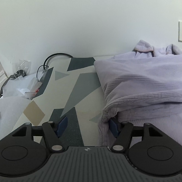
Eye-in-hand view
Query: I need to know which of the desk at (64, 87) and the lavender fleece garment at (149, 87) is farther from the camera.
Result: desk
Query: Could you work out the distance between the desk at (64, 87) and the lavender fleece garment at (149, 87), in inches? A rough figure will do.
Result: 9
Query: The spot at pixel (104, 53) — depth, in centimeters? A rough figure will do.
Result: 40
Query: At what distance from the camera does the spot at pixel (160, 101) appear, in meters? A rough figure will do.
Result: 0.14
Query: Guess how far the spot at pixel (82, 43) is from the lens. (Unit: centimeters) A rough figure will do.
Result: 38
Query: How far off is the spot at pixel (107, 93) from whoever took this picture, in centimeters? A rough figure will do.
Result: 19
